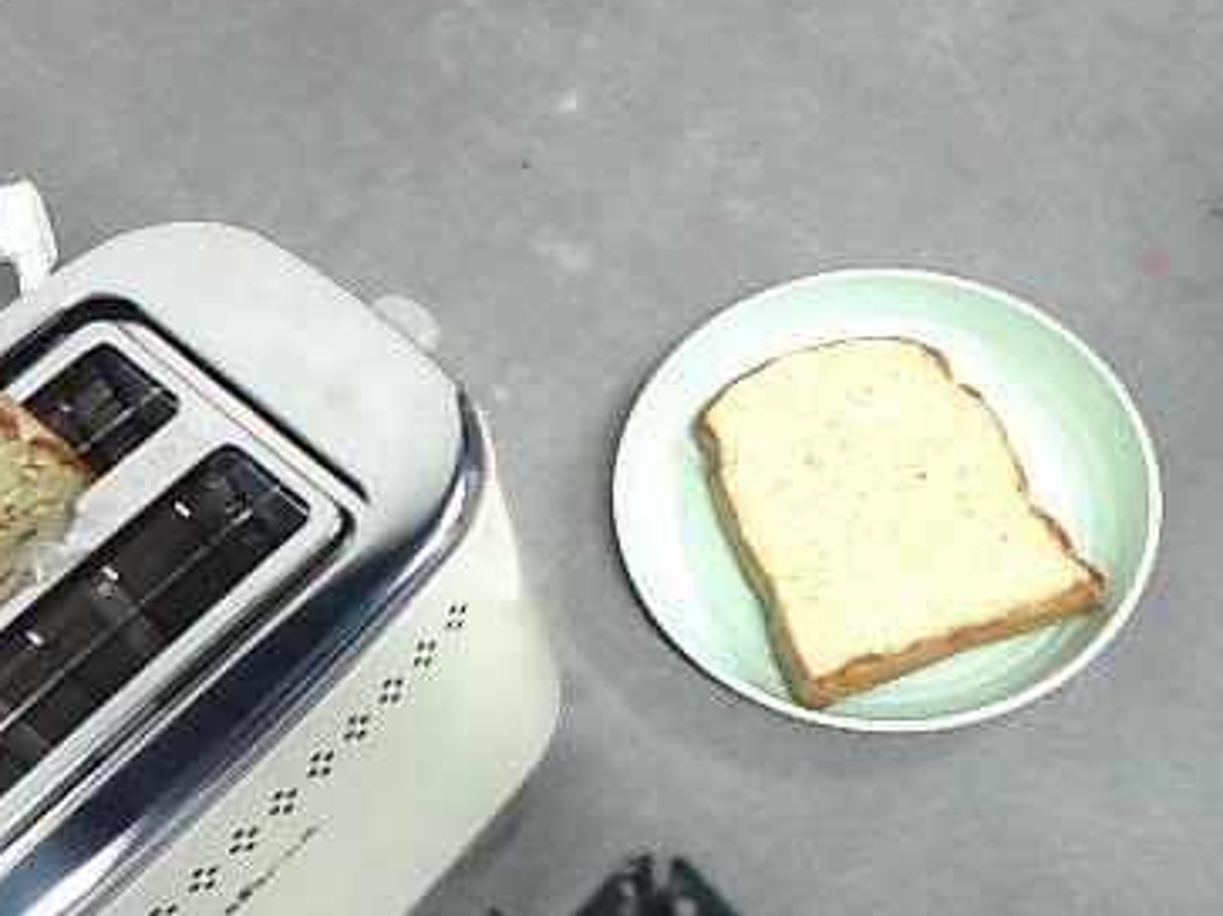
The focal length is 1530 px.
Of the pale green plate seen at [1076, 429] and the bread seen at [894, 547], the smaller one in real life is the bread.
Measured along the camera's axes, the move that sends the pale green plate seen at [1076, 429] to where the bread seen at [894, 547] is comes to 2.9 inches left, 1.8 inches down and 1.1 inches back.
